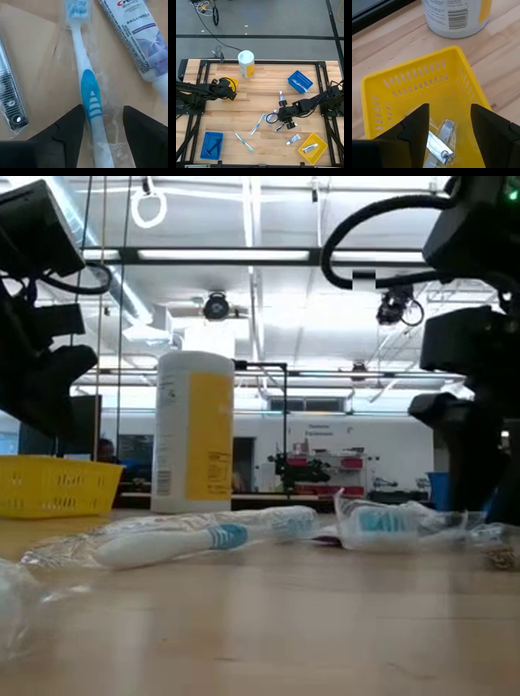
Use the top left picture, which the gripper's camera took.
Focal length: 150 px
Going by the picture from the wrist, should the gripper shift up or shift down to point at the small white toothpaste tube near column 144, row 42?
Answer:
Up
Determine if the small white toothpaste tube near column 144, row 42 is positioned left of the end effector.
Answer:
No
Calculate the gripper-frame translation, excluding approach, that aligns the gripper with the white-and-blue toothbrush near column 87, row 88. Round it. Spell it out.
Answer:
Left by one centimetre, up by two centimetres
